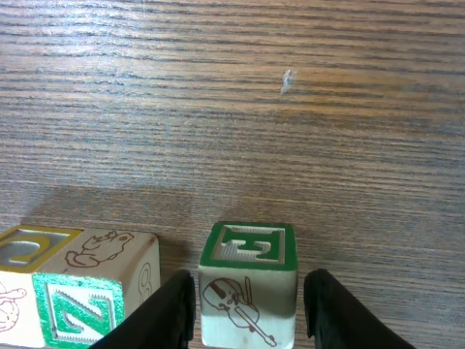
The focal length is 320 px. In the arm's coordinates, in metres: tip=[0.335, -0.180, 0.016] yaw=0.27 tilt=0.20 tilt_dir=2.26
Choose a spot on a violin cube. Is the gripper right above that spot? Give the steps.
Violin cube: at (248, 260)
Spot straight below the gripper: (252, 286)
Gap right in the picture ≈ 0.000 m
Gap up in the picture ≈ 0.010 m
Picture right, in the arm's axes = (cos(yaw), sin(yaw)) = (cos(0.27), sin(0.27)) = (0.964, 0.267)
Picture up, in the arm's axes = (-sin(yaw), cos(yaw)) = (-0.267, 0.964)
Move = gap right * picture right + gap up * picture up = 0.000 * (0.964, 0.267) + 0.010 * (-0.267, 0.964) = (-0.003, 0.010) m
Target = tip + move = (0.335, -0.180) + (-0.003, 0.010) = (0.332, -0.170) m
Distance to move = sqrt((-0.003)^2 + 0.010^2) = 0.010 m
Lined up (within 0.02 m)? 0.010 < 0.02, so yes
